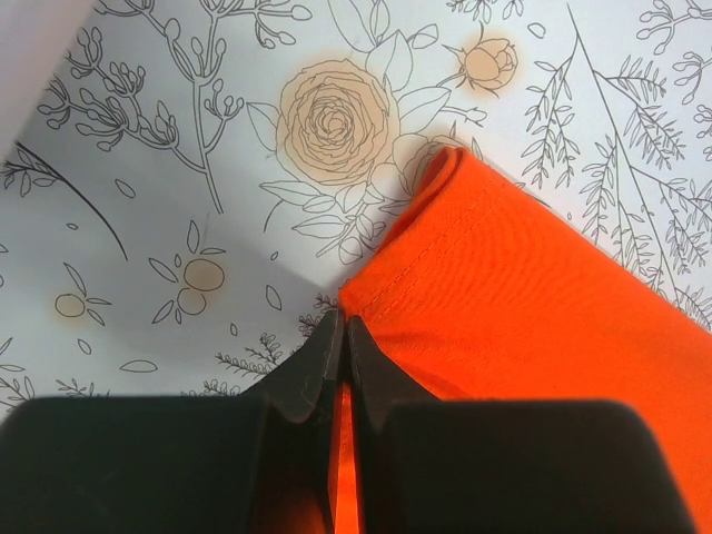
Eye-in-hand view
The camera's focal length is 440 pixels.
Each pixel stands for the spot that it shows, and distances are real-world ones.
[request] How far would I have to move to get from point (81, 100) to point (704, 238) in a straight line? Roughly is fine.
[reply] 24 cm
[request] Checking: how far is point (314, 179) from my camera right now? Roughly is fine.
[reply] 14 cm
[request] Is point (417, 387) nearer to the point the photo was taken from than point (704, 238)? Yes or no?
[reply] yes
